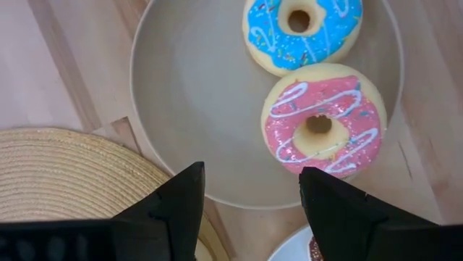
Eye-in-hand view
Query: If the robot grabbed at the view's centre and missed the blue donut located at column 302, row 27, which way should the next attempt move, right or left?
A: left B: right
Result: B
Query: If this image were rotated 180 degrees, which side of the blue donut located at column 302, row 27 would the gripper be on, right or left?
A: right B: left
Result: A
